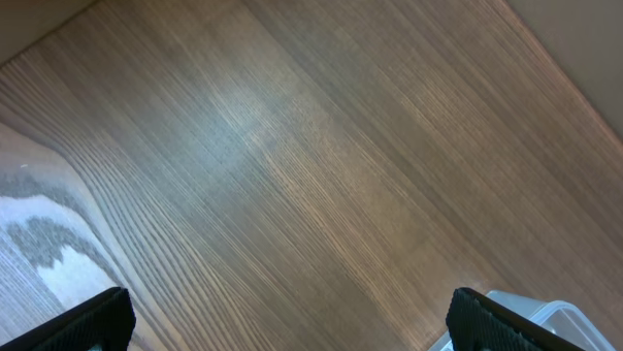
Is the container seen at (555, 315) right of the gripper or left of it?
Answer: right
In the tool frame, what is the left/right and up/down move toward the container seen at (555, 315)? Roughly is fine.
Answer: 25 centimetres right, then 18 centimetres down
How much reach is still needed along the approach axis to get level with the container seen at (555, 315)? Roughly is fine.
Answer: 16 centimetres
